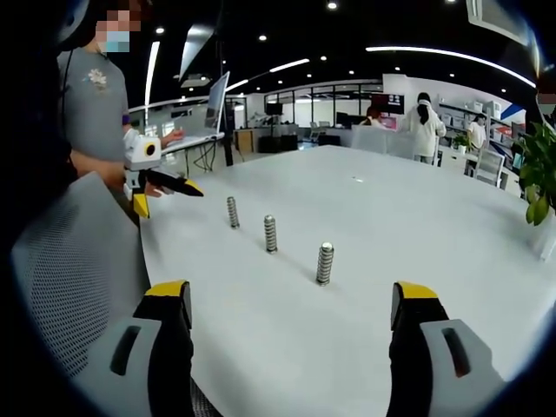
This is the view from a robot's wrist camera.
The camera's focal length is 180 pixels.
Work out which of the grey steel coil spring located at (326,265) and pixel (383,105) is closer to the camera.
the grey steel coil spring located at (326,265)
How far back from the lens is pixel (354,307)?
16.6 centimeters
Can you tell how far pixel (400,238) is from the camera?
26.8 centimeters
